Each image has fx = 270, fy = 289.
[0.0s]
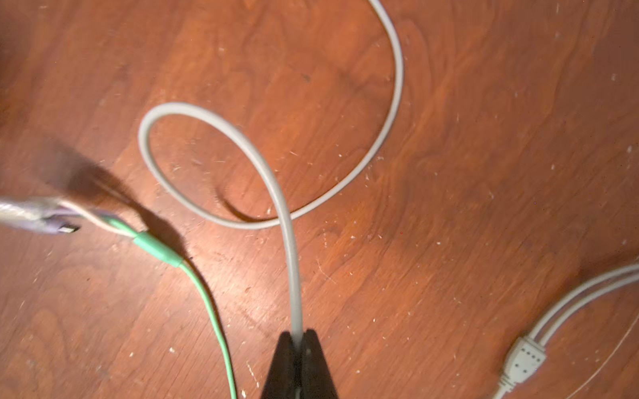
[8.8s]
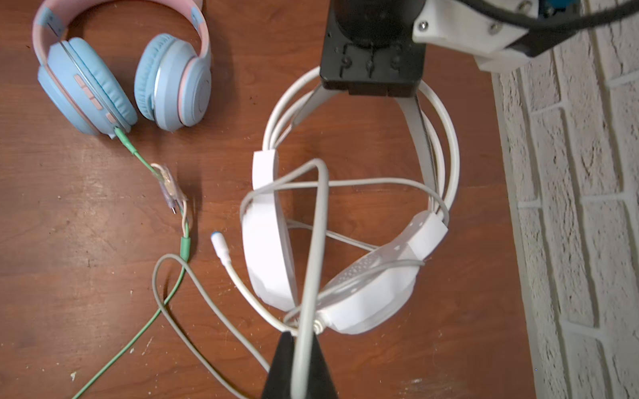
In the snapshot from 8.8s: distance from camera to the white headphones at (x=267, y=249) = 20.1 centimeters.
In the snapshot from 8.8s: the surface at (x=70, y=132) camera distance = 27.7 centimeters.
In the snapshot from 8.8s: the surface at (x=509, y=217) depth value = 46.0 centimeters.
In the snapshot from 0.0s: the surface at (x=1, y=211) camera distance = 12.0 centimeters.
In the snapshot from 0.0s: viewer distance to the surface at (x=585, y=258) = 19.2 centimeters.
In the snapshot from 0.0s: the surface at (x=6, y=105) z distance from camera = 14.7 centimeters.
